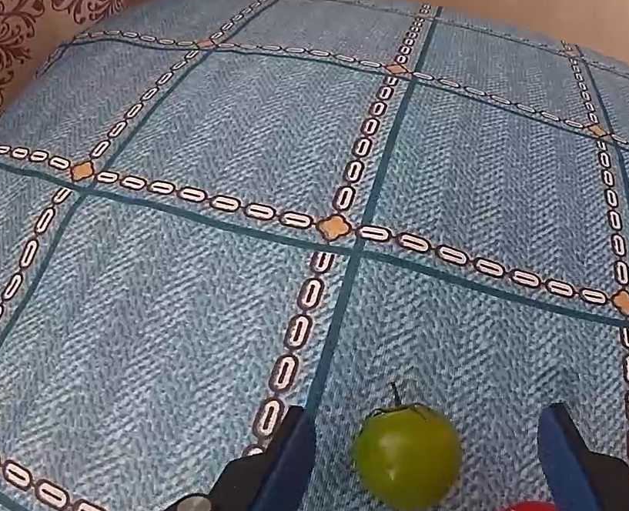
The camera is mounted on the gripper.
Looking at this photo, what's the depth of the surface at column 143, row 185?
20.3cm.

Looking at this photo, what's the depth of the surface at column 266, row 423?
13.8cm.

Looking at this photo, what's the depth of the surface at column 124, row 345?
15.7cm.

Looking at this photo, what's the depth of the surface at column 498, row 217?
19.5cm.

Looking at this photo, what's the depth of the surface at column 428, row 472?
11.1cm.

